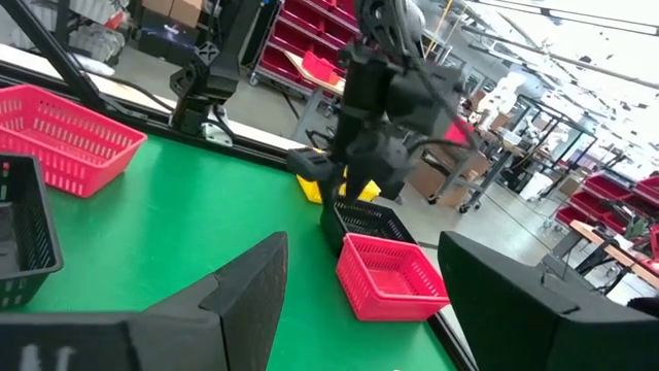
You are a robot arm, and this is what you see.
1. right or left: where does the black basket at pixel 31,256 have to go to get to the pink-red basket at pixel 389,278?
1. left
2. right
2
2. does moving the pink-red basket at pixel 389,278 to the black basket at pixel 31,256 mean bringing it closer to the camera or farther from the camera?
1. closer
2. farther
1
